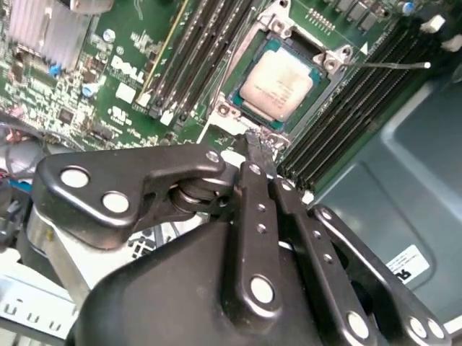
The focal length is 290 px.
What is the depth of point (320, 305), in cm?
7.0
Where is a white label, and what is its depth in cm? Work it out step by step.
Position in the image: (407, 263)
Endpoints: (399, 254), (416, 276)
Size in the image = sqrt((416 - 399)**2 + (276 - 254)**2) = 28 px
Real size ~ 1.5 cm
Depth = focal length * real size / size in the image = 290 * 1.5 / 28 = 15.5 cm
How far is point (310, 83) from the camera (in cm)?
20.6
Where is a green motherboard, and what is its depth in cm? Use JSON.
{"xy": [108, 93], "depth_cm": 22.5}
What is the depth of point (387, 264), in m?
0.165
